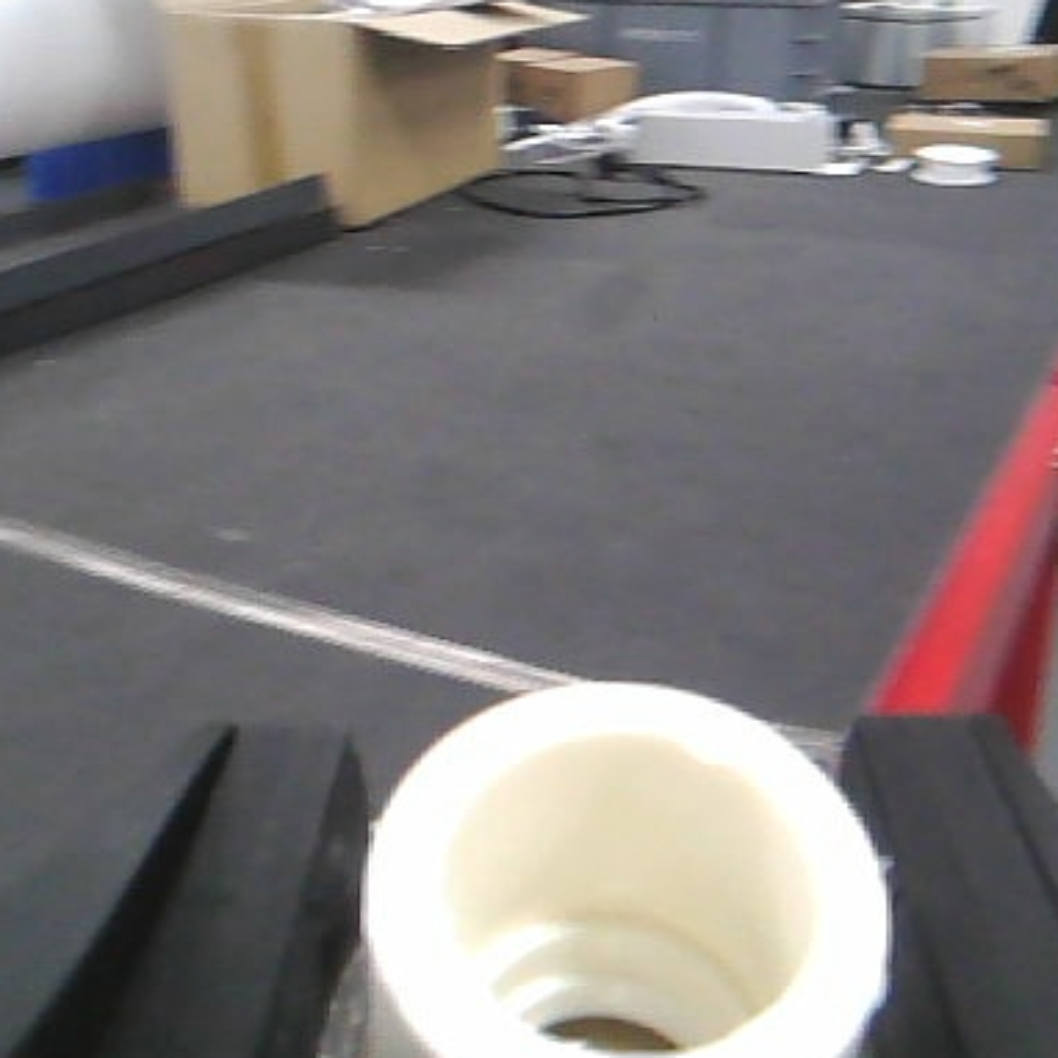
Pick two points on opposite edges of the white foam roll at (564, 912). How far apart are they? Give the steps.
Physical size ~ 3.5 cm
Endpoints: (364, 912), (887, 912)
Size in the image = 887 - 364 = 523 px
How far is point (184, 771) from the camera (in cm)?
10.5
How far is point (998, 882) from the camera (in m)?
0.091
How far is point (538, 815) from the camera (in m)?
0.108
